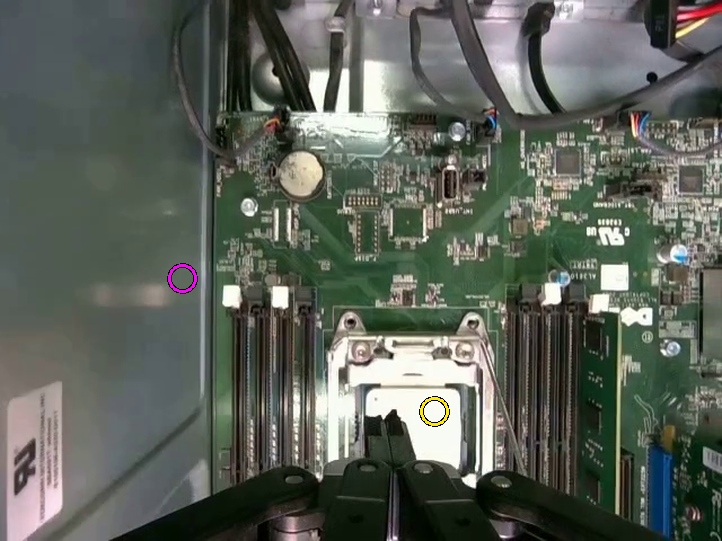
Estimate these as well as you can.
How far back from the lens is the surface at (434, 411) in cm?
19.6 centimetres
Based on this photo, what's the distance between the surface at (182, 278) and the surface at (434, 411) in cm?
12.0 centimetres
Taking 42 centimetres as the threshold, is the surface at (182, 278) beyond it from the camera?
No
